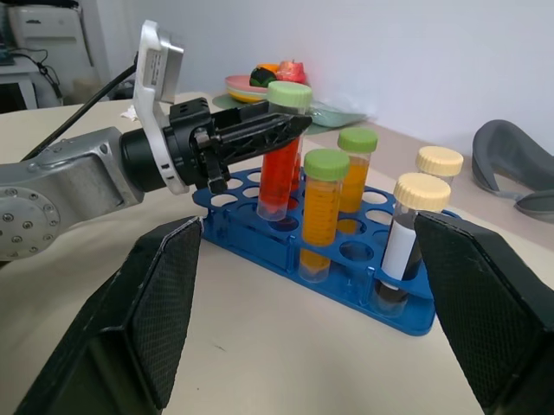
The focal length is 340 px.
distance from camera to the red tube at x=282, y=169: 28.4 cm
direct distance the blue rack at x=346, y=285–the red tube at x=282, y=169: 11.2 cm
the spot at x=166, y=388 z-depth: 7.1 cm
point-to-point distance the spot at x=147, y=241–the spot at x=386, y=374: 21.9 cm
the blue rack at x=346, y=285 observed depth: 28.7 cm
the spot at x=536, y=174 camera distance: 47.4 cm
